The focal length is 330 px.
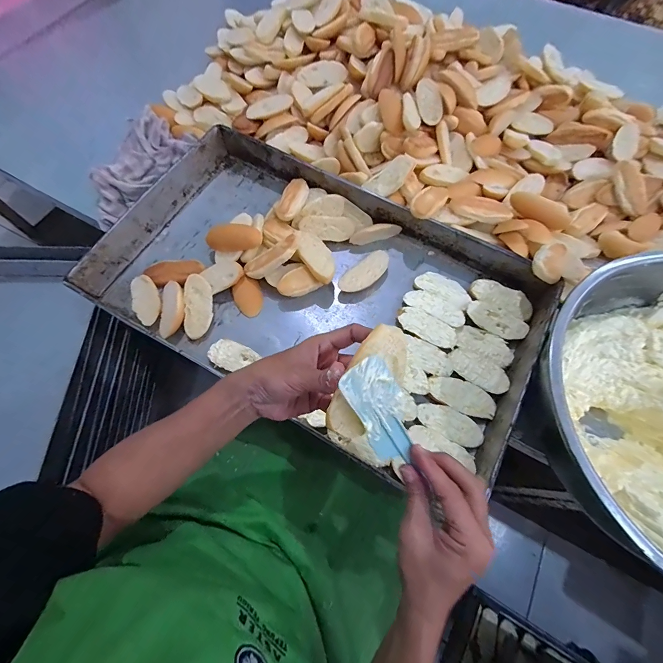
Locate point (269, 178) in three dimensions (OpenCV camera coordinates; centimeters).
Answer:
(-11.5, -28.3, 60.5)

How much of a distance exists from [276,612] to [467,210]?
56.4 cm

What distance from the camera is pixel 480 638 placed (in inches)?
28.22

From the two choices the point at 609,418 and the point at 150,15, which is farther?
the point at 150,15

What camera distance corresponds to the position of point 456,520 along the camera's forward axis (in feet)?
0.794

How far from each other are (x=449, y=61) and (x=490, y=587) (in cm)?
127.4

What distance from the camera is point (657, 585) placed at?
2.987 feet

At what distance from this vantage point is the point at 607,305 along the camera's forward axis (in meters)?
0.466

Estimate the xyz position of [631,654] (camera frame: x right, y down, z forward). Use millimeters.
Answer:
(765, 822, 833)

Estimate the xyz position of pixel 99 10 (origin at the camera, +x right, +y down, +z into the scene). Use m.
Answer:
(-0.610, -0.844, 0.860)

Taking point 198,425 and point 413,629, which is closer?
point 413,629

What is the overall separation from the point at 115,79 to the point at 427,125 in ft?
3.285

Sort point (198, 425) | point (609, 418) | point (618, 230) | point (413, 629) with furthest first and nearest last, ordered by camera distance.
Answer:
point (618, 230) > point (609, 418) > point (198, 425) > point (413, 629)

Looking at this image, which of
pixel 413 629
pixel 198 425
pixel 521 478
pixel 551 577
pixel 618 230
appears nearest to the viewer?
pixel 413 629

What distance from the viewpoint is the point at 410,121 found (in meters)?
0.563

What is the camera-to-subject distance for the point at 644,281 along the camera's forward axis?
422 millimetres

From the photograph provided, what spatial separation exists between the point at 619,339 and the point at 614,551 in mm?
951

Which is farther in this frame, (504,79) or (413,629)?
(504,79)

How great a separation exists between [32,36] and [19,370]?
0.801 m

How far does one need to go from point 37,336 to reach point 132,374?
23.3 cm

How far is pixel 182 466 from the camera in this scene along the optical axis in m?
0.316

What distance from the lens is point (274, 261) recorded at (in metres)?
0.481

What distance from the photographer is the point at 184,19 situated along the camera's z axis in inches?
40.34
